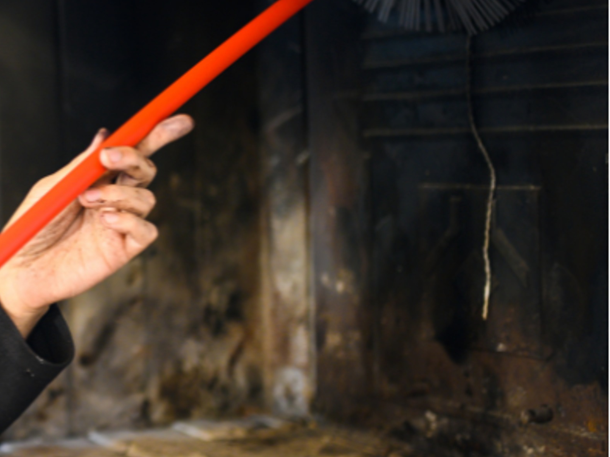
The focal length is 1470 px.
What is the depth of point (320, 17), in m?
1.389
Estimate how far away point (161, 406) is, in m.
1.439
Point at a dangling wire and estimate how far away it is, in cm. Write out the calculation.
Pixel: (492, 184)
Edge pixels: (469, 35), (487, 316)
Size in the image = √((487 − 469)² + (316 − 35)²) = 282 px
True size ≈ 23.2 cm
Distance = focal length × true size / size in the image = 1470 × 23.2 / 282 = 120.9 cm
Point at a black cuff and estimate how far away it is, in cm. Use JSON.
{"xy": [14, 346], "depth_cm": 105.9}
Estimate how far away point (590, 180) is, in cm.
113.1
